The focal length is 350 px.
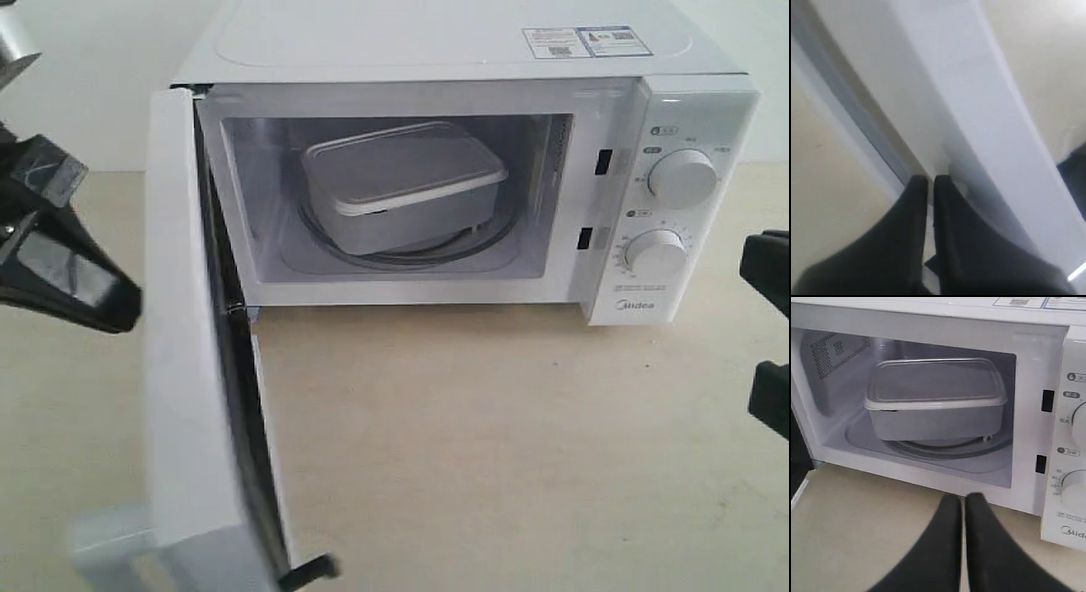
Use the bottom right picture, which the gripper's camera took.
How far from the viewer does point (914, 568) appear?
76 millimetres

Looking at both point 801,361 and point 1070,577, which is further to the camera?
point 801,361

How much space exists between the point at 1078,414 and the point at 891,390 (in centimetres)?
27.0

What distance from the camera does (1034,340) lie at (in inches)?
10.98

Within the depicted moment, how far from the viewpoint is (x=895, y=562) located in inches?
16.72

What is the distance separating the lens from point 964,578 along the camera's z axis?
105 millimetres

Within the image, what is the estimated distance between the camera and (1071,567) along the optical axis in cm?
40.0

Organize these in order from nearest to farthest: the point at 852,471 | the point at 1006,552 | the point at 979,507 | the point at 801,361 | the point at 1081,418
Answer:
the point at 1006,552
the point at 979,507
the point at 1081,418
the point at 801,361
the point at 852,471

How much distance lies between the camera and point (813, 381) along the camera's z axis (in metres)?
0.50

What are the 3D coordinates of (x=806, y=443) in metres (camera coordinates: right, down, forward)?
(-0.184, -0.002, 0.516)

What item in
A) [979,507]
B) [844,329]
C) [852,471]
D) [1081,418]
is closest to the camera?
[979,507]

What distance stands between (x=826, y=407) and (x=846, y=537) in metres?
0.19

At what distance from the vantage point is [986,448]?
19.10 inches

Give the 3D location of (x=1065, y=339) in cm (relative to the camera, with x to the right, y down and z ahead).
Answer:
(9.6, -7.9, 25.8)

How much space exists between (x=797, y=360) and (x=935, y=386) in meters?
0.18

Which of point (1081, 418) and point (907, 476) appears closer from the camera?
point (1081, 418)

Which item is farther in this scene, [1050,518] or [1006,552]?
[1050,518]

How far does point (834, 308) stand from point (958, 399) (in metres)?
0.18

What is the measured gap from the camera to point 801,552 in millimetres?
448

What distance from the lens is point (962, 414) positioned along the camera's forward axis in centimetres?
46.5

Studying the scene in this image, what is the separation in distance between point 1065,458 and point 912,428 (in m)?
0.22

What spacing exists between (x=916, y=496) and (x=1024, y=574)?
17.25 inches

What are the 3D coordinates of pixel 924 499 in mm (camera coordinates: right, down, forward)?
(-19, 75, 500)
